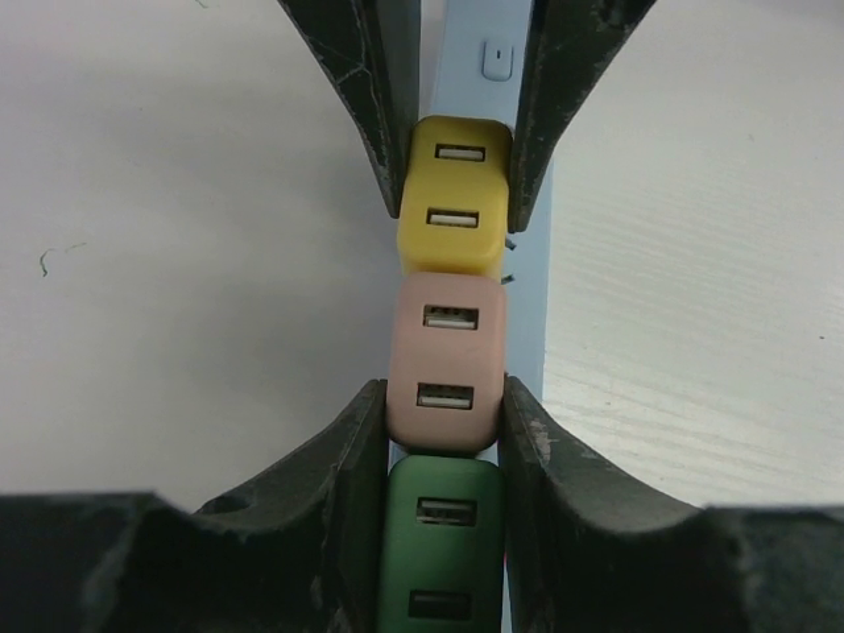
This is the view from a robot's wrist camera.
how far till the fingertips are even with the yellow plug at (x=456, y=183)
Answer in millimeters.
29 mm.

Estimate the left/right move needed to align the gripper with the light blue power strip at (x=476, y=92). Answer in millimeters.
11 mm to the right.

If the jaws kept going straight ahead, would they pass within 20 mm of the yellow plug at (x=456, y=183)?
No.

